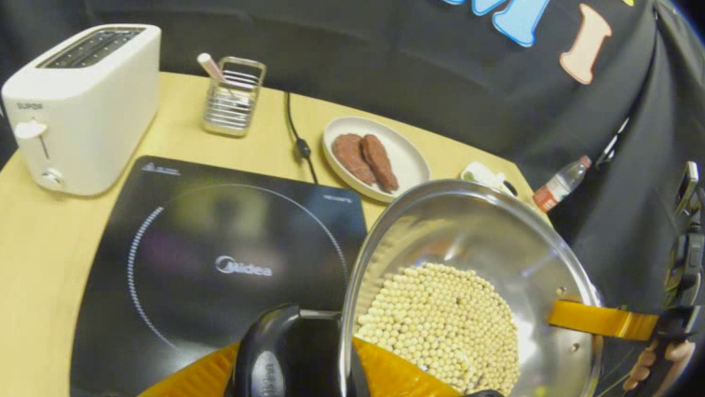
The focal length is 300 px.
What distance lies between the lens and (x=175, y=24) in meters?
0.410

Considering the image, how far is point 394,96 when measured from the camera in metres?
0.691

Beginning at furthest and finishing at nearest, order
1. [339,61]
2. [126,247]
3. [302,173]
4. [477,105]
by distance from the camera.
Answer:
[477,105] → [339,61] → [302,173] → [126,247]

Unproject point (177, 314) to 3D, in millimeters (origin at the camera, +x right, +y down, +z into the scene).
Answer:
(-139, 109, 194)

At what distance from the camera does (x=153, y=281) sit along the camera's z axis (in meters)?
0.202

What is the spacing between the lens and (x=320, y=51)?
558 mm

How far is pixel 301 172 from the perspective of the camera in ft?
1.506

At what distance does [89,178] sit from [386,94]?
2.103ft

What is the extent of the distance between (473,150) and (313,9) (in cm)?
62.8

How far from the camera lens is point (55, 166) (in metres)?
0.196

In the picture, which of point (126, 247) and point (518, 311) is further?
point (518, 311)

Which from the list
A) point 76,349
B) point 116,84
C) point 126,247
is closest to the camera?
point 76,349

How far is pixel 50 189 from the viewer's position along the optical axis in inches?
9.23

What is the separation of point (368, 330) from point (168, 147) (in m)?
0.395

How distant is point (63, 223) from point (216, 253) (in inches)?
8.39

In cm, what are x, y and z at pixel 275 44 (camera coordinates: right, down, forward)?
(-14.5, -36.2, 51.9)

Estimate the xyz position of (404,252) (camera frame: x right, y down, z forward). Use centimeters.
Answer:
(4.2, 4.7, 22.8)

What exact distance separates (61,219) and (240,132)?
31.5 cm

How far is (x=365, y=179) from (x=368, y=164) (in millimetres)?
48

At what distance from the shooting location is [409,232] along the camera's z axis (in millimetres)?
221

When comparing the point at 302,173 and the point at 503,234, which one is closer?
the point at 503,234

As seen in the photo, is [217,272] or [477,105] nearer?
[217,272]

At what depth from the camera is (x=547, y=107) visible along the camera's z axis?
0.797 metres
